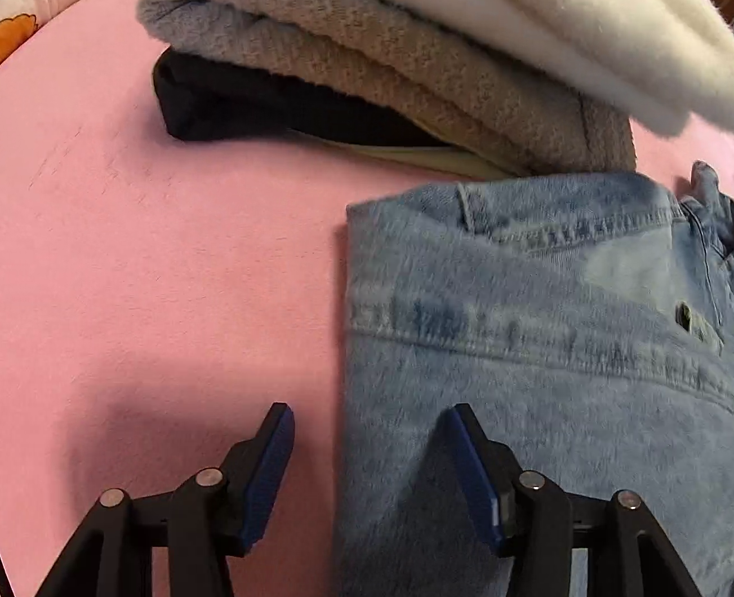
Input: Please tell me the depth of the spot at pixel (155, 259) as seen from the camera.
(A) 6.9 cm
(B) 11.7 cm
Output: B
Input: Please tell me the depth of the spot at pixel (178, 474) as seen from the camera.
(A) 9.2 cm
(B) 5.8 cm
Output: A
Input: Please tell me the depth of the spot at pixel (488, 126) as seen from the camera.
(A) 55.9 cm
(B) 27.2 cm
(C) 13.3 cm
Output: C
